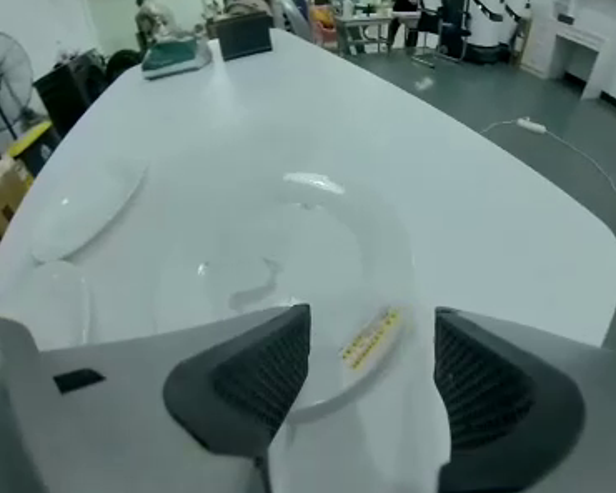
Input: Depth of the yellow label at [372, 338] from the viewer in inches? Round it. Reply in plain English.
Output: The depth is 5 inches.
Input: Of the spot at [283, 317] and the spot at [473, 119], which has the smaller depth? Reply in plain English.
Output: I'd say the spot at [283, 317].
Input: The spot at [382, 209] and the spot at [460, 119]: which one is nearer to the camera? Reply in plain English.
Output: The spot at [382, 209] sits closer.
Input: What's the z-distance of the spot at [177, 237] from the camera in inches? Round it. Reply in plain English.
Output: I'd estimate 8 inches.
